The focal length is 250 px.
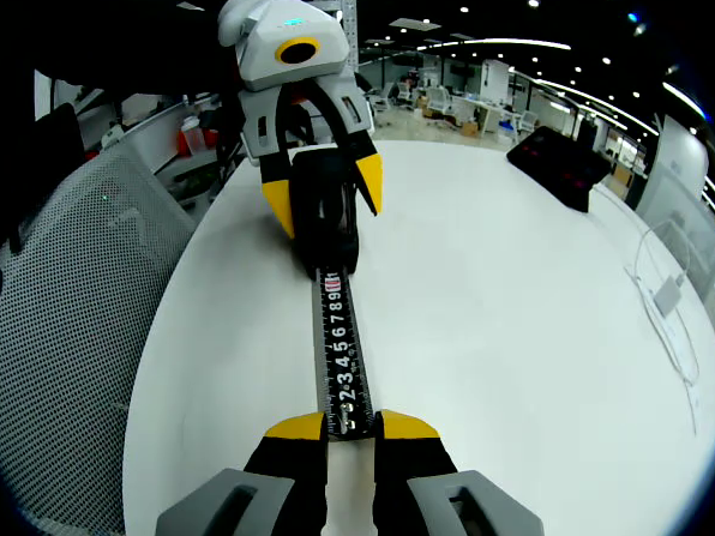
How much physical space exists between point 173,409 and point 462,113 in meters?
4.423

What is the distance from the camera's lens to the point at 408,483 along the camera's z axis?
0.049m

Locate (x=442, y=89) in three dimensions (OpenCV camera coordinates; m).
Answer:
(1.349, -2.881, 3.168)

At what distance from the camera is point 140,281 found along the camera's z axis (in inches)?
7.41

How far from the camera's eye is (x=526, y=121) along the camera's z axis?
11.165 ft

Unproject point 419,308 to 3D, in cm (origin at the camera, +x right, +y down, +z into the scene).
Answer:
(4.4, 2.9, 17.5)

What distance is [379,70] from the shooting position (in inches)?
146.50

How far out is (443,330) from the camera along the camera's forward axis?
161 millimetres

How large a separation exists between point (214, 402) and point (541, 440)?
0.205 metres

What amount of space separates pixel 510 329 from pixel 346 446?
0.456 feet

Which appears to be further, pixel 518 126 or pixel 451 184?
pixel 518 126

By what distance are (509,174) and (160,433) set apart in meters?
0.590

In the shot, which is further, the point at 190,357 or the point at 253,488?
the point at 190,357

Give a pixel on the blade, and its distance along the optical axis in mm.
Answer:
(338,355), 137 mm

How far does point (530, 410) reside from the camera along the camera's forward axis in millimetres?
114

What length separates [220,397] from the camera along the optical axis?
12.4cm

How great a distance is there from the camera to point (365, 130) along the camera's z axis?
0.178 metres

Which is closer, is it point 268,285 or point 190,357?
point 190,357
